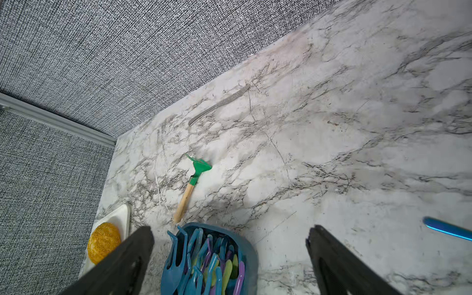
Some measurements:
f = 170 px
The side-to-side move that centers the gripper on the yellow handle is 0.119 meters left.
For the fingertips to be even with the yellow handle, the arm must advance 0.237 meters.
